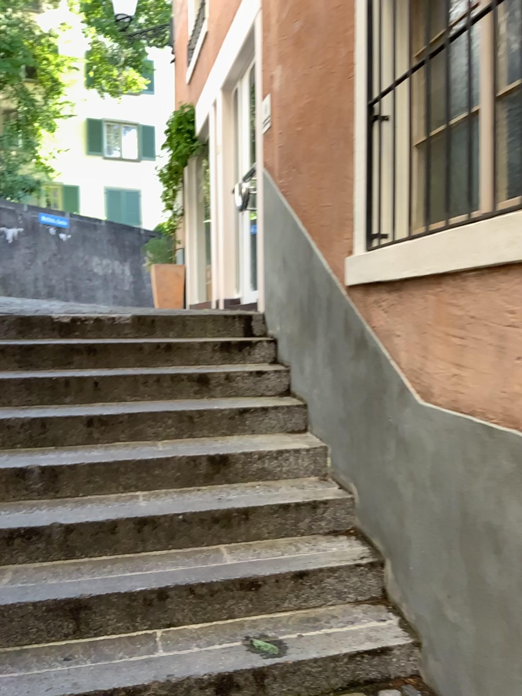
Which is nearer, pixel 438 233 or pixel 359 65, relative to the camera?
pixel 438 233

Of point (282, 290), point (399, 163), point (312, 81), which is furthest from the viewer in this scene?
point (282, 290)

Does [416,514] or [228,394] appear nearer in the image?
[416,514]

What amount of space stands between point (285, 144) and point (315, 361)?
4.54 ft

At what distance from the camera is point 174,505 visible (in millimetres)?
2482

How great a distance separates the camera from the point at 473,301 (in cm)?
175

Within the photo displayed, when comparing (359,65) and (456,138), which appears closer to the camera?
(456,138)

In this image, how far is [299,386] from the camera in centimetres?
334

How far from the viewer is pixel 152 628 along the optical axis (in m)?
2.11

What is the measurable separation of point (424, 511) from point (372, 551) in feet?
1.56

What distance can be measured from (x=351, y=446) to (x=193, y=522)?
0.78 m

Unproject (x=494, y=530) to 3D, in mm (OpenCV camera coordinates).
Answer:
(654, 518, 1643)

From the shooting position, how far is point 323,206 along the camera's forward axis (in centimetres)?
291

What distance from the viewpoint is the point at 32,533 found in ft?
7.66

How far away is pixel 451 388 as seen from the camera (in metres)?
1.87

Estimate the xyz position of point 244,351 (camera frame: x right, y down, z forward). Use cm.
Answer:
(-11, 3, 377)

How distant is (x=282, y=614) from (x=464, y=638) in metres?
0.70

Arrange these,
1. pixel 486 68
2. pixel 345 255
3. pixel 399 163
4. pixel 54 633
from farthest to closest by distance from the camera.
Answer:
pixel 345 255 → pixel 399 163 → pixel 54 633 → pixel 486 68

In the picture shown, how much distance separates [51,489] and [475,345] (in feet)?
6.11

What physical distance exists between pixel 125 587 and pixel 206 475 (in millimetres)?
717

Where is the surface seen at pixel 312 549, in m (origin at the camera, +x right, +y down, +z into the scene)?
(0.21, 0.83, 2.38)

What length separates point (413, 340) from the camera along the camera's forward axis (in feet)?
6.86

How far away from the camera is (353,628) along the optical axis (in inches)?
83.9
